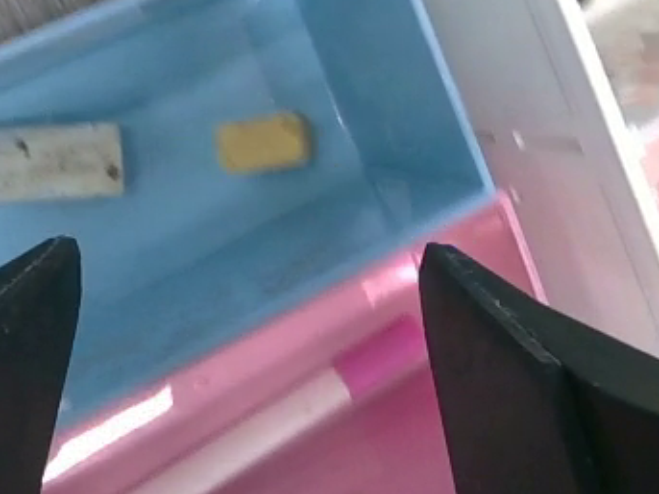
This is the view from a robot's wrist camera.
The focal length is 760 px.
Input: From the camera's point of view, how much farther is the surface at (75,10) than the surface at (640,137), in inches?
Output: 1.2 inches
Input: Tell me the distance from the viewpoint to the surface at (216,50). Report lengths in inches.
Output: 8.6 inches
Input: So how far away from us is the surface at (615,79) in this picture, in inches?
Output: 8.3 inches
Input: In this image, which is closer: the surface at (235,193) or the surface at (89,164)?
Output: the surface at (89,164)
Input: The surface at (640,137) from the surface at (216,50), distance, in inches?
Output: 4.6 inches
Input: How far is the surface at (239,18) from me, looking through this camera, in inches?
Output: 8.6 inches
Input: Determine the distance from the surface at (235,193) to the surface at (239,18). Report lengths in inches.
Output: 2.1 inches
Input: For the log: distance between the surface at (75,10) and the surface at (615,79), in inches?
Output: 6.0 inches
